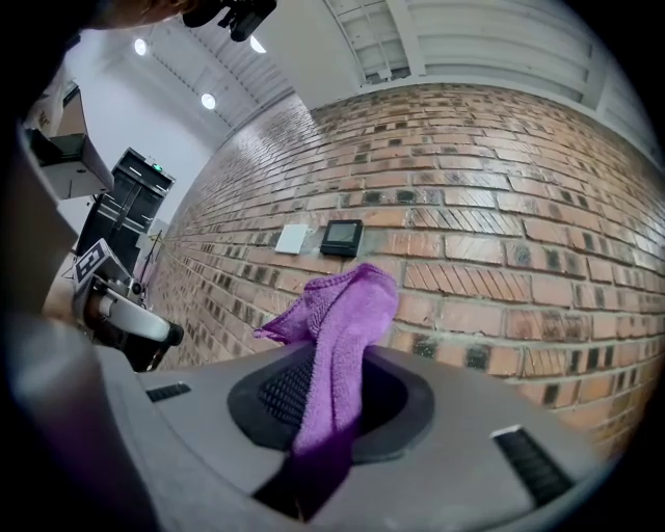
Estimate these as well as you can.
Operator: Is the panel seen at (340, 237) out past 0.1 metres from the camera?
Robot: yes
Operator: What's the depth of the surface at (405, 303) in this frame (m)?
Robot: 0.25 metres
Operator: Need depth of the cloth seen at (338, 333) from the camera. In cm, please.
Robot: 9 centimetres
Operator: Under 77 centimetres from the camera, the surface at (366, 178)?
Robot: yes
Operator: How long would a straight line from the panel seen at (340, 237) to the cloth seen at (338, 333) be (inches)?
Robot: 11 inches
